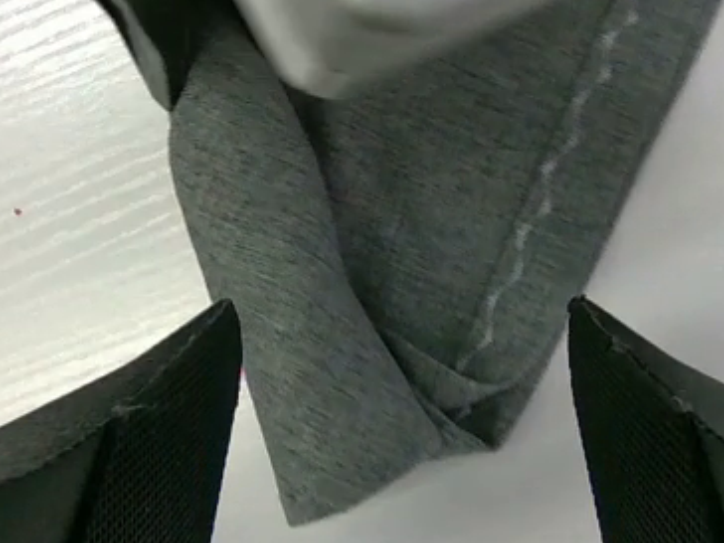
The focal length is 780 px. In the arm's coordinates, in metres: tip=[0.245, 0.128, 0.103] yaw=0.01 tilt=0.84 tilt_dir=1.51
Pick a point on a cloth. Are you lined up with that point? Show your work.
Cloth: pixel (402, 235)
Where the gripper would land if lowered vertically: (380, 277)
Offset right in the picture: about 0.007 m
Offset up in the picture: about 0.013 m
Picture right, in the arm's axes = (cos(yaw), sin(yaw)) = (cos(0.01), sin(0.01)) = (1.000, 0.010)
Picture up, in the arm's axes = (-sin(yaw), cos(yaw)) = (-0.010, 1.000)
Move = offset right * picture right + offset up * picture up = 0.007 * (1.000, 0.010) + 0.013 * (-0.010, 1.000) = (0.007, 0.013) m
Goal = tip + move = (0.245, 0.128) + (0.007, 0.013) = (0.252, 0.141) m
Distance to move = sqrt(0.007^2 + 0.013^2) = 0.015 m
Lined up (within 0.02 m)? 0.015 < 0.02, so yes
